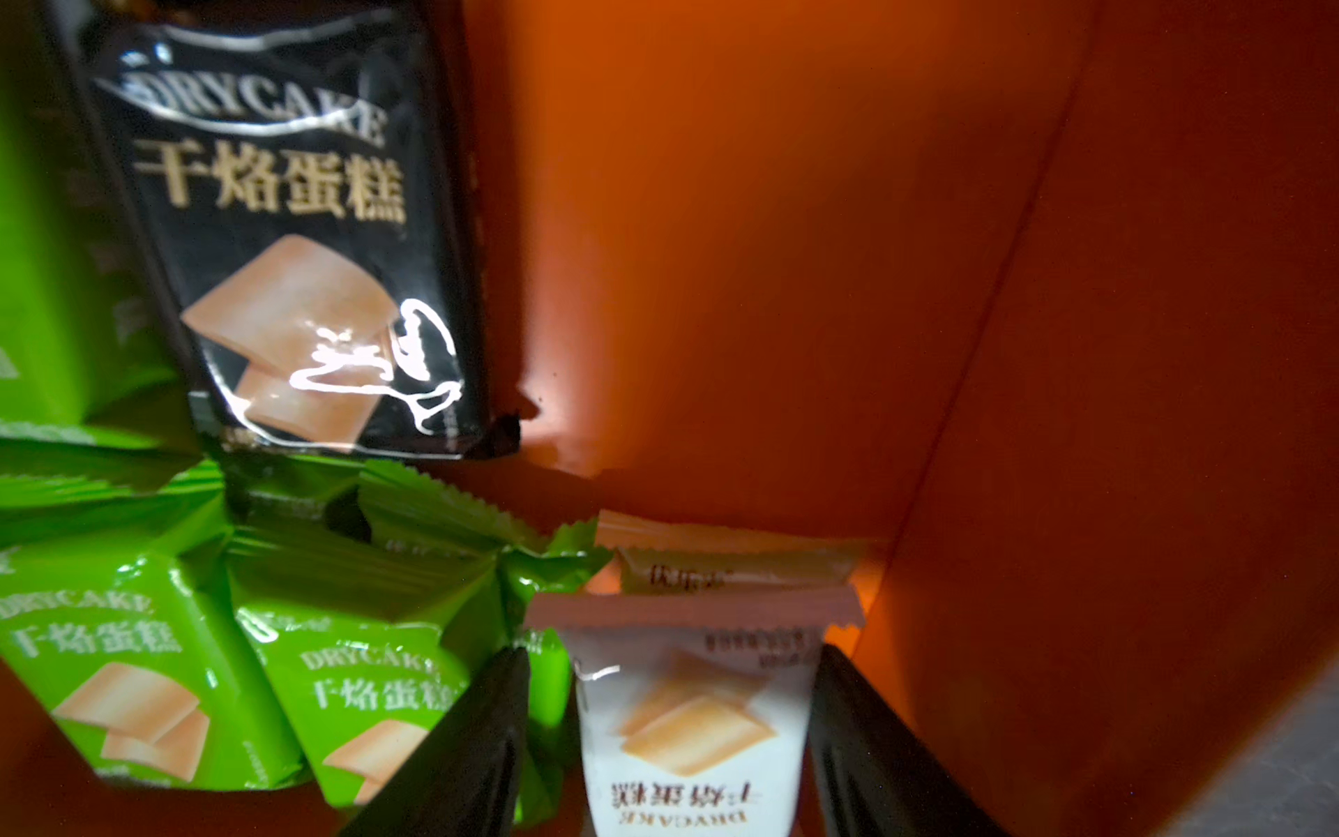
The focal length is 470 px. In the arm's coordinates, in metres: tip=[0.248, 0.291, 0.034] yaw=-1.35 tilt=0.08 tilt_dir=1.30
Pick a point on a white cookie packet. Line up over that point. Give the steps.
White cookie packet: at (694, 669)
Going straight down, the gripper lands at: (664, 679)
Gap right in the picture: about 0.006 m
Gap up in the picture: about 0.013 m
Picture right, in the arm's axes = (cos(yaw), sin(yaw)) = (cos(-1.35), sin(-1.35)) = (0.219, -0.976)
Picture up, in the arm's axes = (-sin(yaw), cos(yaw)) = (0.976, 0.219)
Move = gap right * picture right + gap up * picture up = 0.006 * (0.219, -0.976) + 0.013 * (0.976, 0.219) = (0.014, -0.003) m
Goal = tip + move = (0.248, 0.291) + (0.014, -0.003) = (0.262, 0.288) m
Distance to move = sqrt(0.014^2 + (-0.003)^2) = 0.014 m
Lined up to begin with (within 0.02 m)? 0.014 < 0.02, so yes
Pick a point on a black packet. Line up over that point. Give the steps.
Black packet: at (276, 129)
Going straight down, the gripper lands at: (664, 679)
Gap right in the picture: about -0.050 m
Gap up in the picture: about 0.091 m
Picture right, in the arm's axes = (cos(yaw), sin(yaw)) = (cos(-1.35), sin(-1.35)) = (0.219, -0.976)
Picture up, in the arm's axes = (-sin(yaw), cos(yaw)) = (0.976, 0.219)
Move = gap right * picture right + gap up * picture up = -0.050 * (0.219, -0.976) + 0.091 * (0.976, 0.219) = (0.078, 0.069) m
Goal = tip + move = (0.248, 0.291) + (0.078, 0.069) = (0.326, 0.360) m
Distance to move = sqrt(0.078^2 + 0.069^2) = 0.104 m
Lined up to begin with (within 0.02 m)? 0.104 >= 0.02, so no
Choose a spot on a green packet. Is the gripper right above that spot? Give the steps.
Green packet: at (374, 629)
Going straight down, the gripper lands at: (664, 679)
Gap right in the picture: about -0.050 m
Gap up in the picture: about 0.019 m
Picture right, in the arm's axes = (cos(yaw), sin(yaw)) = (cos(-1.35), sin(-1.35)) = (0.219, -0.976)
Picture up, in the arm's axes = (-sin(yaw), cos(yaw)) = (0.976, 0.219)
Move = gap right * picture right + gap up * picture up = -0.050 * (0.219, -0.976) + 0.019 * (0.976, 0.219) = (0.008, 0.053) m
Goal = tip + move = (0.248, 0.291) + (0.008, 0.053) = (0.256, 0.344) m
Distance to move = sqrt(0.008^2 + 0.053^2) = 0.054 m
Lined up (within 0.02 m)? 0.054 >= 0.02, so no
